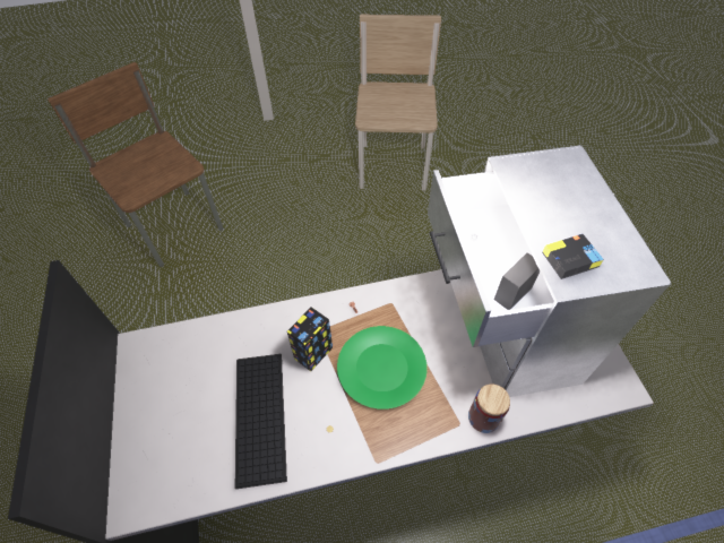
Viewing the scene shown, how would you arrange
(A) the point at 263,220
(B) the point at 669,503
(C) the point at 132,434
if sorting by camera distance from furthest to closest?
1. (A) the point at 263,220
2. (B) the point at 669,503
3. (C) the point at 132,434

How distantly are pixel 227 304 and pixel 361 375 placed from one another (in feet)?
4.335

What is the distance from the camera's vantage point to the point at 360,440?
4.345ft

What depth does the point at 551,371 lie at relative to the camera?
1284 millimetres

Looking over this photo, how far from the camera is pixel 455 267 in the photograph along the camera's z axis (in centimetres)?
114.8

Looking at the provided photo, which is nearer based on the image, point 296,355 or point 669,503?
point 296,355

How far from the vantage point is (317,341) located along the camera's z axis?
1.356 meters

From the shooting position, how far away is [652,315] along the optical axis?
249.0cm

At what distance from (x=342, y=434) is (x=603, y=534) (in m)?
1.288

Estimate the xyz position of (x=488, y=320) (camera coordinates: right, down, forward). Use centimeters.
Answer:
(25.8, 10.1, 101.6)

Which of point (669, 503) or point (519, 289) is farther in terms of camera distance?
point (669, 503)

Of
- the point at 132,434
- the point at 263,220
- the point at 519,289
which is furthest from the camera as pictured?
the point at 263,220

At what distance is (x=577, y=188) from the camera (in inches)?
45.63

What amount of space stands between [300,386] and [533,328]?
673 millimetres

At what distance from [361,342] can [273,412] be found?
32.2cm

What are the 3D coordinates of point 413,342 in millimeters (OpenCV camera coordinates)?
(153, 210, 1475)

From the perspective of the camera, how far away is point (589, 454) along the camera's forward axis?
2099 millimetres

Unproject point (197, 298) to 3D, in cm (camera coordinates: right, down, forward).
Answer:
(-85.3, 13.8, 257.6)

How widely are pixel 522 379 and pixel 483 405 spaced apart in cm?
14.0

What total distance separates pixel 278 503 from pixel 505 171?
1.577 metres

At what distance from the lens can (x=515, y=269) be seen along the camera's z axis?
1.102 meters

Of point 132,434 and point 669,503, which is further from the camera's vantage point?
point 669,503

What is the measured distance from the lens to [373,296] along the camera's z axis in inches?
62.54
